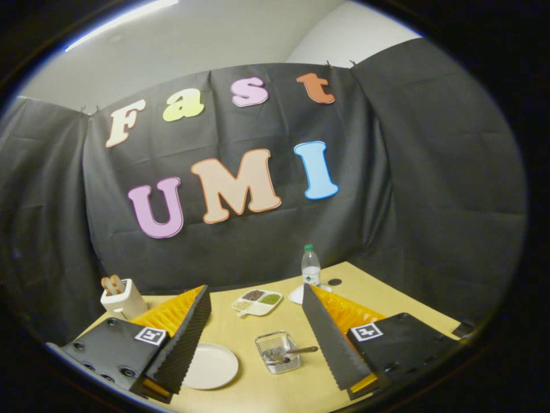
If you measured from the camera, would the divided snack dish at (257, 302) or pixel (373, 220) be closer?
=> the divided snack dish at (257, 302)
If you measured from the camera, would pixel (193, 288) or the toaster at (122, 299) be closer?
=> the toaster at (122, 299)
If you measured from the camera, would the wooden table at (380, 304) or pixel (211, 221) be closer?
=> the wooden table at (380, 304)
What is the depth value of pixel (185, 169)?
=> about 31.2 inches
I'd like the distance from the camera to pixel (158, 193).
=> about 30.3 inches
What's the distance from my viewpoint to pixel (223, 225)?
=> about 32.5 inches
